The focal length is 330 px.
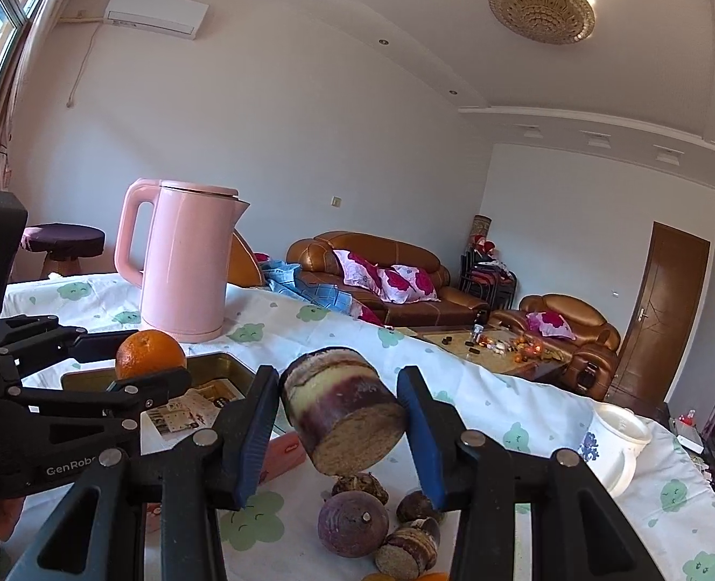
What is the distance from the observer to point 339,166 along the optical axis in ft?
9.834

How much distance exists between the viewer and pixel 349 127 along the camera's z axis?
9.593 ft

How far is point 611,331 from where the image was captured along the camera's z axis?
2848 mm

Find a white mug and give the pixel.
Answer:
(614,447)

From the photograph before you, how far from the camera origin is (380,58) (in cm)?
286.8

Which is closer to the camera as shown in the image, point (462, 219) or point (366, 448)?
point (366, 448)

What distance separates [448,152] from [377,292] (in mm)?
2406

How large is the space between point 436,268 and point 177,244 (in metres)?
3.581

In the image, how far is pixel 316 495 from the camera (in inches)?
9.45

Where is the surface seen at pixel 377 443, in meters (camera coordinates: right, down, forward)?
(0.007, 0.049, 0.098)

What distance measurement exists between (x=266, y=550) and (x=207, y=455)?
18.0 cm

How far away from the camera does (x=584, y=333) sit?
9.608 feet

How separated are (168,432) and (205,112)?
2.568m

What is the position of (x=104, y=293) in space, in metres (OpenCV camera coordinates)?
(-0.431, 0.006, 0.445)

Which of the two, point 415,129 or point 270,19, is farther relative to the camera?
point 415,129

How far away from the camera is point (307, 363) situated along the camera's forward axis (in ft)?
0.354

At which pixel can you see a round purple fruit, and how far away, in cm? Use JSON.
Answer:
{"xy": [352, 523], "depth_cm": 17.6}

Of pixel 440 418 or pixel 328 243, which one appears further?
pixel 328 243

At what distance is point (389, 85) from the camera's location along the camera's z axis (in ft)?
10.010
